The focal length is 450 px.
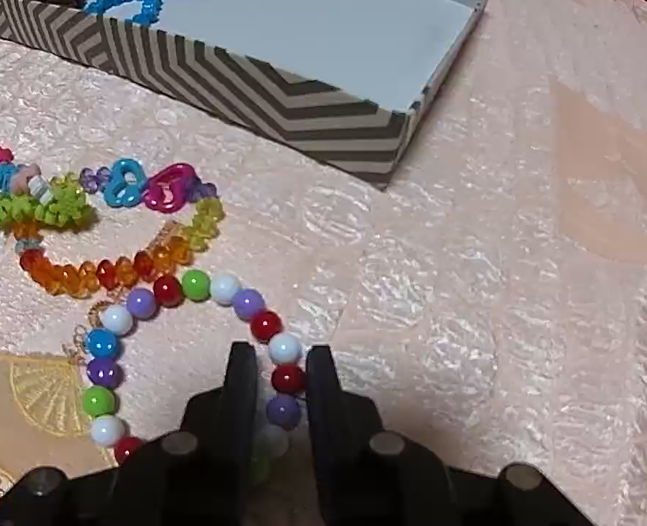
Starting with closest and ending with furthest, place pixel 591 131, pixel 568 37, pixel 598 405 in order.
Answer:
pixel 598 405
pixel 591 131
pixel 568 37

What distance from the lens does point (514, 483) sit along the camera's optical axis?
0.227 feet

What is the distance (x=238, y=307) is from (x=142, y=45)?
0.125 meters

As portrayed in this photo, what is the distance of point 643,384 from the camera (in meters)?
0.137

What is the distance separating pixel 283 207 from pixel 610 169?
185mm

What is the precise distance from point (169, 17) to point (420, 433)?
259 mm

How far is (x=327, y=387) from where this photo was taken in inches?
4.03

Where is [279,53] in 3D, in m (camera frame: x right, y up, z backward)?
(-0.021, 0.111, -0.218)

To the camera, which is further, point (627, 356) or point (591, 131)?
point (591, 131)

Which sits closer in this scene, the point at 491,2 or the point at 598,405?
the point at 598,405

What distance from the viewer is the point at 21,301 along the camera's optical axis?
0.126 metres

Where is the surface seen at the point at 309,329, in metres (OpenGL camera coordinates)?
(-0.004, -0.021, -0.136)

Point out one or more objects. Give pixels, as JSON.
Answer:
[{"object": "orange crystal bracelet", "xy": [119, 272]}]

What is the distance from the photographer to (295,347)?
5.09 inches

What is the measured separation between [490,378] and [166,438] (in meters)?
0.102

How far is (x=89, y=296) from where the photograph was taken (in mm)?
131

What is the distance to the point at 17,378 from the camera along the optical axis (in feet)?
0.367

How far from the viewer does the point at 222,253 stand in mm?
148
